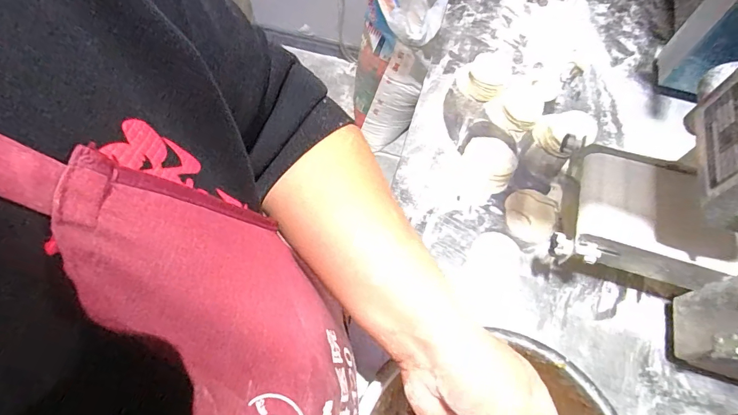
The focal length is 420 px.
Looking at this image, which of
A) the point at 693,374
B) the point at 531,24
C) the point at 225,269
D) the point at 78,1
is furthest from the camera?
the point at 531,24

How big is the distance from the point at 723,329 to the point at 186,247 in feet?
1.874

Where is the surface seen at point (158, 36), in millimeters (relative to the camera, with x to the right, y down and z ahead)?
(-88, -71, 177)

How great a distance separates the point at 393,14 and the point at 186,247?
3.456 feet

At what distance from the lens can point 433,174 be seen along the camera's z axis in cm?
66.5

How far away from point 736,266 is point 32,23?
2.210ft

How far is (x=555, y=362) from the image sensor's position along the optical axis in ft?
1.493

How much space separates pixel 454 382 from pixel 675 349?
0.433m

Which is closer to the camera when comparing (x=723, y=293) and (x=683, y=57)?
(x=723, y=293)

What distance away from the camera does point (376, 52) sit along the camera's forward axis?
1323 mm

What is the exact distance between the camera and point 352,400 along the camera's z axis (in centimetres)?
33.4

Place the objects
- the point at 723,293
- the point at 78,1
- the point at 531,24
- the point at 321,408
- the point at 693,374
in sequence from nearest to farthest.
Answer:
the point at 78,1, the point at 321,408, the point at 723,293, the point at 693,374, the point at 531,24

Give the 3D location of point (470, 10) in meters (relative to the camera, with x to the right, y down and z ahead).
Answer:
(0.198, -0.386, 0.829)

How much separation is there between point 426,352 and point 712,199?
33.5 cm

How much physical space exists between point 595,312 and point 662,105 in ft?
1.405

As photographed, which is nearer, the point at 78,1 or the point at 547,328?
the point at 78,1

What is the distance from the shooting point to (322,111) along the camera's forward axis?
1.056 ft

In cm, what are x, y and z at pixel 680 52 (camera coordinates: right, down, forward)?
(51.8, -25.8, 70.3)

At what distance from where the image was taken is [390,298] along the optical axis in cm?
28.2

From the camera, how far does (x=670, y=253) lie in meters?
0.503

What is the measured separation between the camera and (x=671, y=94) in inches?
29.86

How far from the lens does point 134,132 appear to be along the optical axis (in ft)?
0.566

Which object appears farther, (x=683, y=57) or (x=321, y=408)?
(x=683, y=57)
